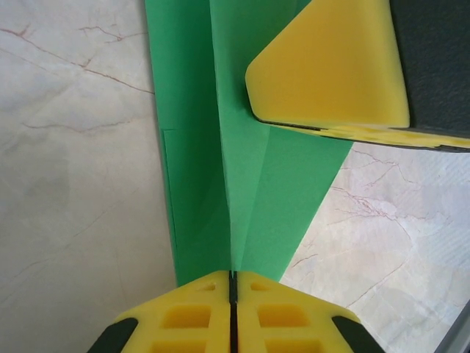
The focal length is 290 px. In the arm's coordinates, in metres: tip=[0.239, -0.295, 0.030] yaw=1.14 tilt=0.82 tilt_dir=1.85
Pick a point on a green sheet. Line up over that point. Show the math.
Green sheet: pixel (247, 182)
Going straight down, the gripper lands at: (209, 277)
Offset right in the image ≈ 0.006 m
Offset up in the image ≈ 0.034 m
Image right, in the arm's axes = (cos(yaw), sin(yaw)) = (cos(1.14), sin(1.14)) = (0.418, 0.909)
Image up, in the arm's axes = (-sin(yaw), cos(yaw)) = (-0.909, 0.418)
Move = offset right × image right + offset up × image up = 0.006 × (0.418, 0.909) + 0.034 × (-0.909, 0.418) = (-0.028, 0.020) m
Goal = tip + move = (0.239, -0.295) + (-0.028, 0.020) = (0.211, -0.275) m
Distance to move = √((-0.028)² + 0.020²) = 0.034 m
Lined up before moving (within 0.02 m)? 0.034 ≥ 0.02, so no
